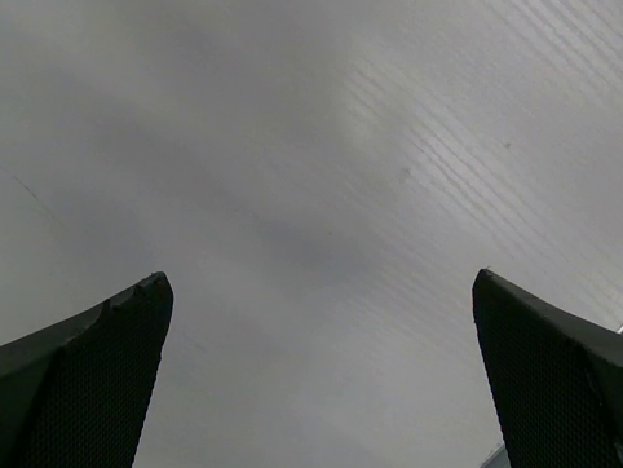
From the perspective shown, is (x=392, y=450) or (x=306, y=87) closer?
(x=306, y=87)

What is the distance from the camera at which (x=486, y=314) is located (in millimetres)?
140

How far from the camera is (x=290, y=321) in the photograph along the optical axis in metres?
0.230

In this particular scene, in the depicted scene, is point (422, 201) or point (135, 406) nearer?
point (135, 406)

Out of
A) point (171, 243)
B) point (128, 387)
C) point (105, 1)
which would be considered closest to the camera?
point (128, 387)

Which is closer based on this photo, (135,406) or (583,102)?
(135,406)

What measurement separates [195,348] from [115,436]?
0.120 m

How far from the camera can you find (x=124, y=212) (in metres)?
0.214

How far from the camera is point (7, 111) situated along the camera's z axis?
0.201 m

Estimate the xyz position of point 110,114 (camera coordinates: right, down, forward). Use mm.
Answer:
(-80, -48, 202)

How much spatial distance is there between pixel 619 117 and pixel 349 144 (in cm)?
11.3

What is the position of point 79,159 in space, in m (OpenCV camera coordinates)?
(-0.095, -0.031, 0.207)

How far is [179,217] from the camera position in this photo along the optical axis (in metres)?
0.215

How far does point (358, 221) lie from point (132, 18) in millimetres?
120

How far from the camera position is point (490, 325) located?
13.7 cm

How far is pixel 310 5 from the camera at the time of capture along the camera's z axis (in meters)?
0.190

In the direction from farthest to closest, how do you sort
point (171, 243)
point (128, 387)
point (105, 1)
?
point (171, 243) > point (105, 1) > point (128, 387)

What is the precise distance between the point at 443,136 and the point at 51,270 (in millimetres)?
178

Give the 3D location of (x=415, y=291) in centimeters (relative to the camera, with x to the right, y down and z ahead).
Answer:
(4.6, 2.5, 22.5)

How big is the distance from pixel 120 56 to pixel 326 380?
16.6 centimetres

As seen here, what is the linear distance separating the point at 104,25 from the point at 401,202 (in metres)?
0.136

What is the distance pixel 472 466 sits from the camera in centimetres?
25.4

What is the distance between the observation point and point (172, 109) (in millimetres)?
201
